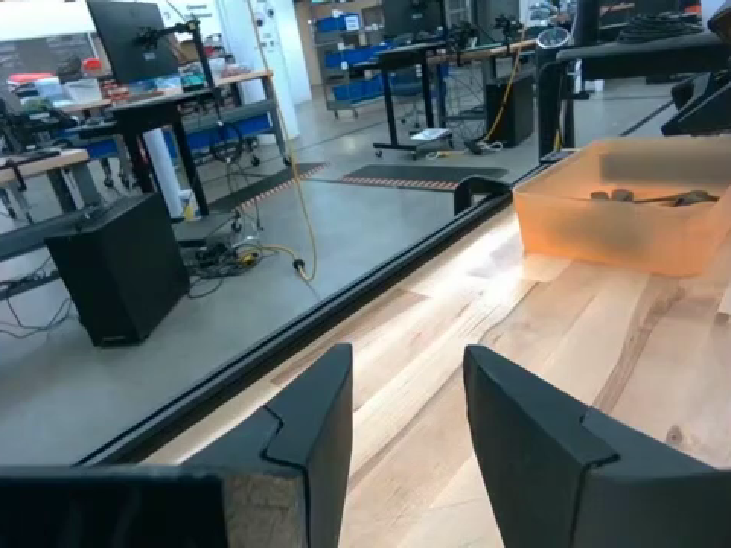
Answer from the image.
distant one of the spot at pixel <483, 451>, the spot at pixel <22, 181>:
spot at pixel <22, 181>
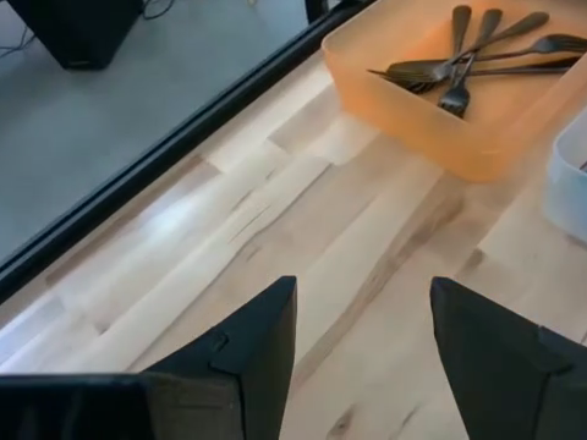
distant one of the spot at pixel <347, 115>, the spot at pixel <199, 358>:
spot at pixel <347, 115>
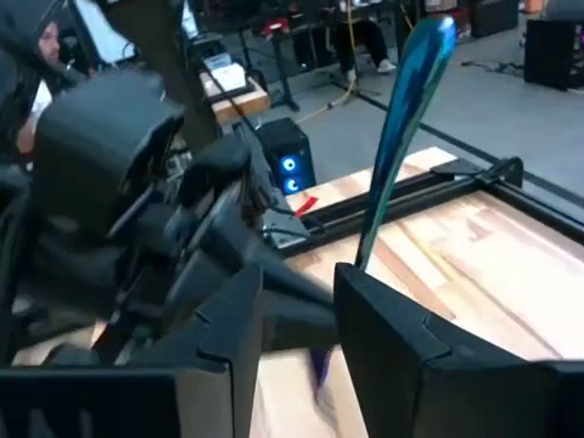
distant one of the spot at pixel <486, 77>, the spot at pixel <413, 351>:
spot at pixel <486, 77>
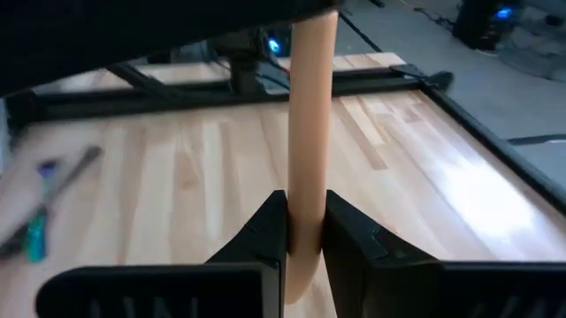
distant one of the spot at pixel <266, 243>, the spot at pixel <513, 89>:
spot at pixel <513, 89>
